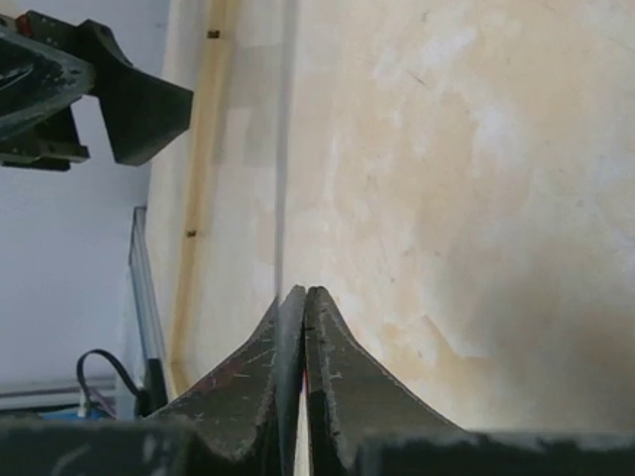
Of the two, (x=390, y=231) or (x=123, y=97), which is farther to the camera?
(x=123, y=97)

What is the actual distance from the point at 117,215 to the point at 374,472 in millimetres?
715

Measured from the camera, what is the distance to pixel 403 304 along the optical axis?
0.574ft

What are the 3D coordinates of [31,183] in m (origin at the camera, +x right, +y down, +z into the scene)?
(-0.296, -0.057, 0.651)

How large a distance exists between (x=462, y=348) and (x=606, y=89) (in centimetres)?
6.8

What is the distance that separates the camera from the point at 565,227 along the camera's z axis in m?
0.119

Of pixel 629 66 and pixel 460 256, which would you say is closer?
pixel 629 66

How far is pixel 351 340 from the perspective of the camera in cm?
11.0

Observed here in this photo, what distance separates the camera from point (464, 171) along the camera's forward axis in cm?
14.9

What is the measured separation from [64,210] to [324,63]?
538 millimetres

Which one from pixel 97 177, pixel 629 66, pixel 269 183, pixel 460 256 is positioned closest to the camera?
pixel 629 66

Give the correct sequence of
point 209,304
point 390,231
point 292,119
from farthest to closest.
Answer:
point 209,304 > point 292,119 > point 390,231

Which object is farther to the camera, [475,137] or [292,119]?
[292,119]

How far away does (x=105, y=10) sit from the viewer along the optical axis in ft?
1.849

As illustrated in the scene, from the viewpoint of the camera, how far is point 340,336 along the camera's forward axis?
4.39 inches

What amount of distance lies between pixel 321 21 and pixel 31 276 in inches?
23.82

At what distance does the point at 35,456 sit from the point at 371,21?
0.179 metres

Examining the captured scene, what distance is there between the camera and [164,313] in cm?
54.7

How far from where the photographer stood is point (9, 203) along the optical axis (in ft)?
2.154

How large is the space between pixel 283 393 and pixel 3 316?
2.455 feet

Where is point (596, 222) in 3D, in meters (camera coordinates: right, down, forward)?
(0.050, -0.003, 0.112)

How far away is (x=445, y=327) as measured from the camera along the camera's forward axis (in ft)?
0.513

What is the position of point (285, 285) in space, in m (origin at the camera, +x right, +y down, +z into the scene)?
(-0.013, 0.019, 0.264)
